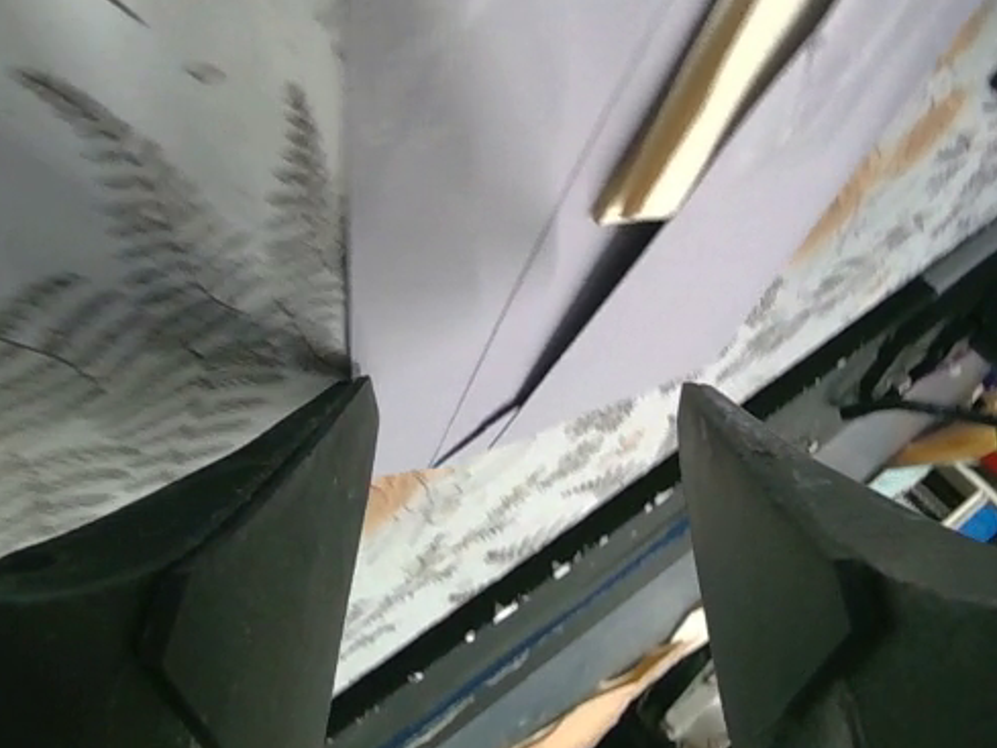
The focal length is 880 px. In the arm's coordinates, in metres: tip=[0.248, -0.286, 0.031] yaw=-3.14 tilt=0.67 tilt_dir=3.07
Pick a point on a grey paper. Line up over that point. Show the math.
Grey paper: pixel (520, 98)
Spot straight below the gripper: (453, 326)
Offset right in the picture ≈ 0.015 m
Offset up in the picture ≈ 0.046 m
Picture right, in the arm's axes = (cos(yaw), sin(yaw)) = (cos(-3.14), sin(-3.14)) = (-1.000, -0.002)
Picture up, in the arm's axes = (-sin(yaw), cos(yaw)) = (0.002, -1.000)
Move = offset right × picture right + offset up × picture up = 0.015 × (-1.000, -0.002) + 0.046 × (0.002, -1.000) = (-0.015, -0.046) m
New position = tip + move = (0.248, -0.286) + (-0.015, -0.046) = (0.233, -0.332) m
Length of the move = √((-0.015)² + (-0.046)²) = 0.048 m
Lined up before moving (within 0.02 m)? 0.048 ≥ 0.02, so no
